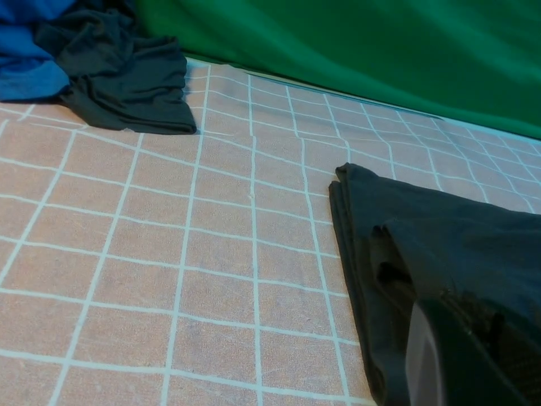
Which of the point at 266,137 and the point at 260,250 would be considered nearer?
the point at 260,250

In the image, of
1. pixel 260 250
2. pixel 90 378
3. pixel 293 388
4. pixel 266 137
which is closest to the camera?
pixel 90 378

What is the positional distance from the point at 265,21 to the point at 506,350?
0.574m

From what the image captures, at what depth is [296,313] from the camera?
1.007 feet

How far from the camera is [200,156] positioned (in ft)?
1.402

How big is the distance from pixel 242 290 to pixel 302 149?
0.207 meters

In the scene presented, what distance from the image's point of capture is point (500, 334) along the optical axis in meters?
0.099

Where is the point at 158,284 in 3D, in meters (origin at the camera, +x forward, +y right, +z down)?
(0.297, -0.066, 0.048)

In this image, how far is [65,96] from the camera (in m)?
0.440

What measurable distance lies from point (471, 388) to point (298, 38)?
23.18 inches

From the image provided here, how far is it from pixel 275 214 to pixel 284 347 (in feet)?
0.416

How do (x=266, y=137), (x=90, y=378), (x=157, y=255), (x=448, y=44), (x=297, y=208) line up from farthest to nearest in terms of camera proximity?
(x=448, y=44) > (x=266, y=137) > (x=297, y=208) > (x=157, y=255) > (x=90, y=378)

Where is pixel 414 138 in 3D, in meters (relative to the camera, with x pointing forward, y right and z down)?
(0.582, 0.163, -0.073)

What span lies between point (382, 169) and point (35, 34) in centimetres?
34.4

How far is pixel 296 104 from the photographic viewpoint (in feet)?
1.900

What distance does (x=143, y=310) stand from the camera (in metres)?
0.278

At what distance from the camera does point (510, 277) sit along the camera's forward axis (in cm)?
34.8

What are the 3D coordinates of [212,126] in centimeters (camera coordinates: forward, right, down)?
(48.2, -5.5, -7.2)

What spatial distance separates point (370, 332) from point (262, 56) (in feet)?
1.386

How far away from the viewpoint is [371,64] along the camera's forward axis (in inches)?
25.53

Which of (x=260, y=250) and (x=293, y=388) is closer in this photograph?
(x=293, y=388)

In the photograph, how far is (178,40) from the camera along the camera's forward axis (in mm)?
618

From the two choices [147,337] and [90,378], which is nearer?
[90,378]
